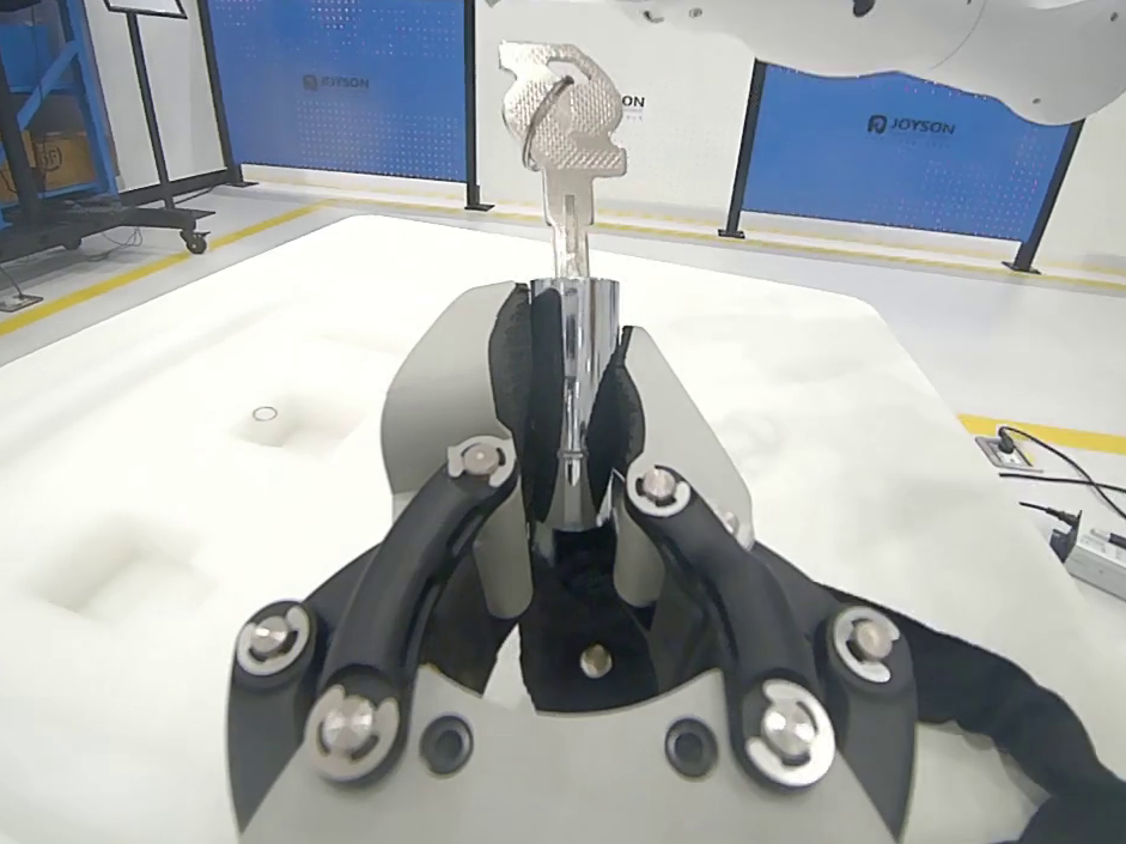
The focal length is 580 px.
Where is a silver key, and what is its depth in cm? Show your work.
Location: (563, 107)
Edges: (557, 45), (577, 278)
Size in pixels = sqrt((577 - 557)**2 + (278 - 45)**2) = 234 px
Real size ~ 5.3 cm
Depth = focal length * real size / size in pixels = 580 * 5.3 / 234 = 13.1 cm
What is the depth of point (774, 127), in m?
2.733
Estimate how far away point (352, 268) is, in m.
0.518
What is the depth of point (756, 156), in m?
2.819
